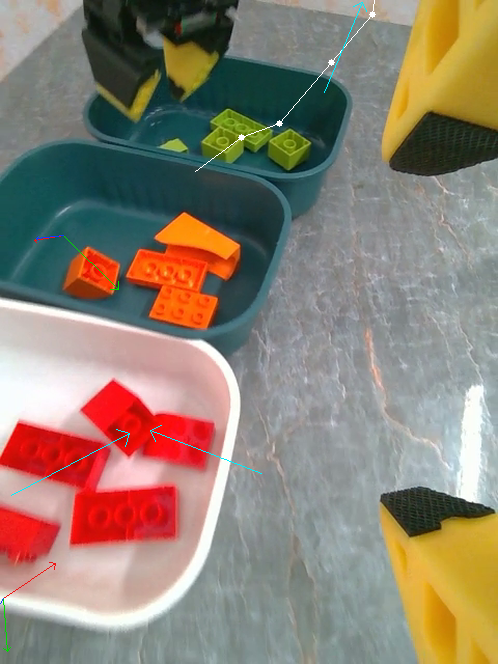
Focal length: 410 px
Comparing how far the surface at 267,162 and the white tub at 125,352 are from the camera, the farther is the surface at 267,162.
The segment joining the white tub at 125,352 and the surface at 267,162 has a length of 10.5 inches.
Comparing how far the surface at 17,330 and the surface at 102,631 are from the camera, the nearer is the surface at 102,631.
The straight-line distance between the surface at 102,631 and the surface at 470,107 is 12.1 inches.
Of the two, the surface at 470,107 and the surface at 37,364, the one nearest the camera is the surface at 470,107.
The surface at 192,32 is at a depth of 12.0 inches.
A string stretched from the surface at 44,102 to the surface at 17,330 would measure 13.9 inches.
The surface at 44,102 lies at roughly 19.5 inches from the camera.
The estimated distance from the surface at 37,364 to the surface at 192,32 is 11.1 inches.
